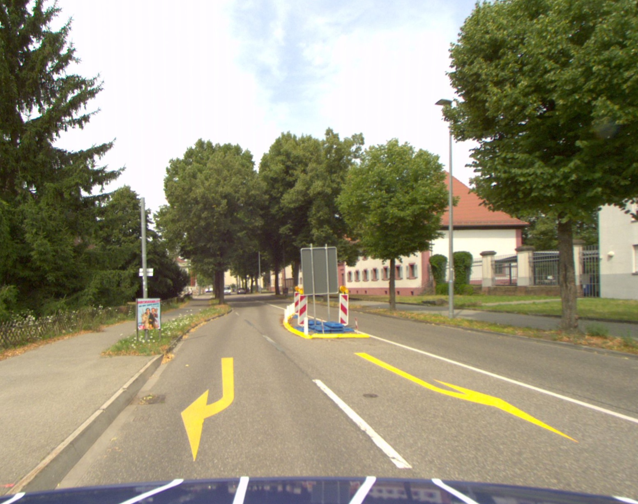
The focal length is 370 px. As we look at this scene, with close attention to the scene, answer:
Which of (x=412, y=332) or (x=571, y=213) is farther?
(x=412, y=332)

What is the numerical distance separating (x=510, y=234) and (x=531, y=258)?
15525 millimetres

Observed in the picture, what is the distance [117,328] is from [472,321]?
563 inches

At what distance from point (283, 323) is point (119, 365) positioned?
31.0ft

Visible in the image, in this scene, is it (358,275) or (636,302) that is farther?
(358,275)

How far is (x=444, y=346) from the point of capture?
10753mm

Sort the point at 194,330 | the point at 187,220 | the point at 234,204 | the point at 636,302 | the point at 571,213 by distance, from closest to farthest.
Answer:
the point at 571,213 → the point at 194,330 → the point at 636,302 → the point at 187,220 → the point at 234,204

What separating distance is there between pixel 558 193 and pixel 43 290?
18.0m

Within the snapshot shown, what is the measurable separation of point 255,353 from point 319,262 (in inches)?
193

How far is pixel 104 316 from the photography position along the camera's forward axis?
13.5 m

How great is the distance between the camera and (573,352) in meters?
10.0

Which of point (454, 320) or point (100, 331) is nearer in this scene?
point (100, 331)

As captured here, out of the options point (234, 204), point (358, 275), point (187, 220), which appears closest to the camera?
point (187, 220)

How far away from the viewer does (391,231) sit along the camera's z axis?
20.4 metres

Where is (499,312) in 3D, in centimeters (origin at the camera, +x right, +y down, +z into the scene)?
(791, 286, 1884)

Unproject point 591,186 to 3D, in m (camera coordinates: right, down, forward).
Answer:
(6.24, -1.46, 10.59)

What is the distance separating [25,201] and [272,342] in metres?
11.7

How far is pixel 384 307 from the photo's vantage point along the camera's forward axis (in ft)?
80.2

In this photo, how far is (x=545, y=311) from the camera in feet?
61.2

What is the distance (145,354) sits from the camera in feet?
25.4

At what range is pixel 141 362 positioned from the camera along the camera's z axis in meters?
7.37

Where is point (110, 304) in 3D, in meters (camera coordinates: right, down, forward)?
(-9.99, 2.45, 16.10)

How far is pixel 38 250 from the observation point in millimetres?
12562
